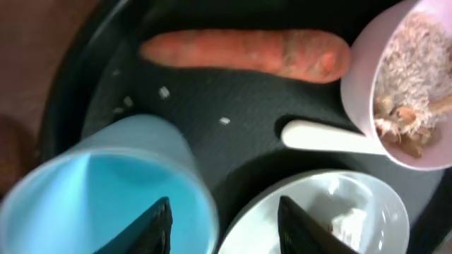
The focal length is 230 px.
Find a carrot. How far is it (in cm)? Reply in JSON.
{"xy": [247, 51], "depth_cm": 13.4}
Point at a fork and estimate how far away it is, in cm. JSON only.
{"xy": [325, 137], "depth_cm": 18.5}
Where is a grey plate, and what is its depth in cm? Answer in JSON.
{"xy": [318, 212], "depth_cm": 21.2}
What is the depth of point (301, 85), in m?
0.172
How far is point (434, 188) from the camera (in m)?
0.233
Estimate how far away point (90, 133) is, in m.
0.153
